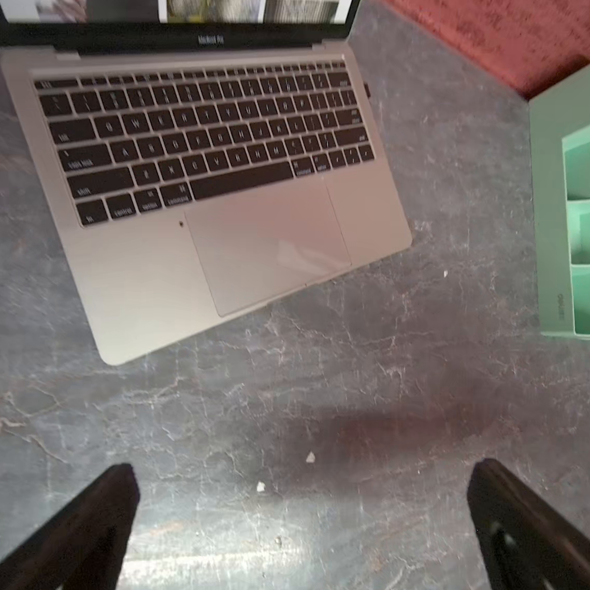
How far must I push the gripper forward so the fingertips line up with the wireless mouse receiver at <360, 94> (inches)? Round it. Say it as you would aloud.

Fourteen inches.

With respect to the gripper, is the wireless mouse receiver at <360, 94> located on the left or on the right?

Right.

